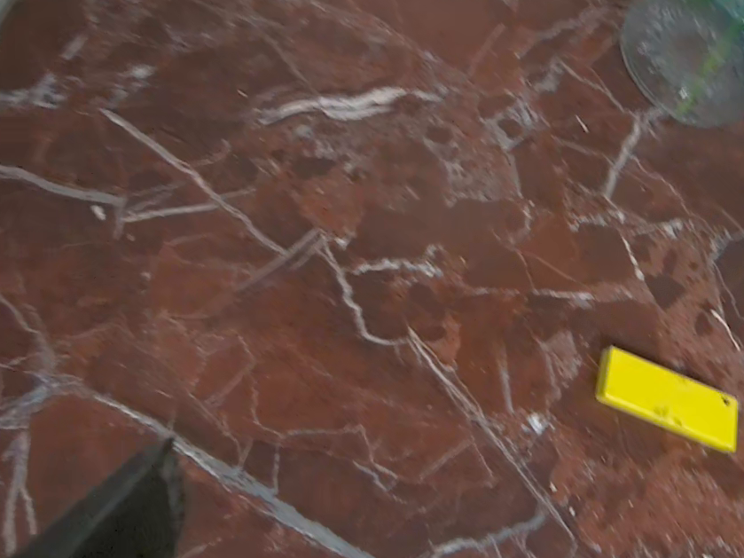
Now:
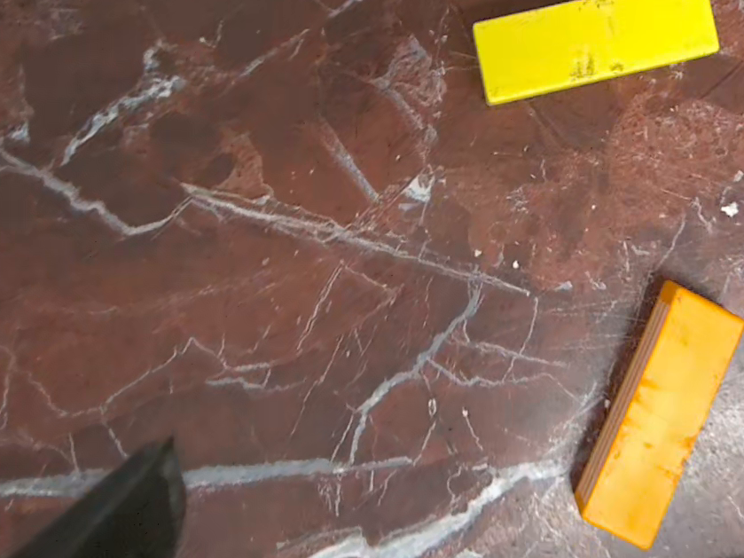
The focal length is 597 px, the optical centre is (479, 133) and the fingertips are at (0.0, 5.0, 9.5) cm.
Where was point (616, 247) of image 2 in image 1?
[635, 541]
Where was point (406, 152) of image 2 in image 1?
[539, 394]
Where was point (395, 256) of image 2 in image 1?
[505, 456]
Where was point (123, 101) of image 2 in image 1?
[404, 262]
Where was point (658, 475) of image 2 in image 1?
out of view
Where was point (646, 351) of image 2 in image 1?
out of view
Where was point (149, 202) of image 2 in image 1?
[385, 325]
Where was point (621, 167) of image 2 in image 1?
[655, 488]
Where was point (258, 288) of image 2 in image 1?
[416, 421]
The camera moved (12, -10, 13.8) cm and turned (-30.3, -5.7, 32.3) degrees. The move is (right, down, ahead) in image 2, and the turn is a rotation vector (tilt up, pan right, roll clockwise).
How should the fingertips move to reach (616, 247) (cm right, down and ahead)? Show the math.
Same point in image 1: (635, 541)
Lens distortion: small, but non-square pixels can throw off triangulation
Depth by eye ≈ 23.6 cm
Right of the camera ≈ 5.4 cm
Down from the camera ≈ 4.3 cm
Offset = (right, down, depth) - fingertips = (5.4, 4.3, 23.6) - (0.0, 5.0, 9.5) = (5.4, -0.7, 14.1) cm
Would the fingertips close on that exact spot? no
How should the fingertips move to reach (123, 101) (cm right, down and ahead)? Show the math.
Same point in image 1: (404, 262)
Lens distortion: small
With the camera's turn undone = (404, 262) rotated by (30.3, 5.7, -32.3) degrees = (453, -41)
Disparity in x = 453 - 123 = 330 px
Pixels from centre = 453 - 479 = -26 px
Depth = (focal length * move right - pixels from centre * move ahead) / disparity = (597 * 12 - (-26) * 13.8) / 330 = (7164 - (-358.8)) / 330 = 7522.8 / 330 = 22.8 cm
Right of the camera = (x - centre x) * depth / focal length = (123 - 479) * 22.8 / 597 = -13.6 cm
Down from the camera = (y - centre y) * depth / focal length = (101 - 133) * 22.8 / 597 = -1.2 cm
Offset = (right, down, depth) - fingertips = (-13.6, -1.2, 22.8) - (0.0, 5.0, 9.5) = (-13.6, -6.2, 13.3) cm
Would the fingertips close on that exact spot? no
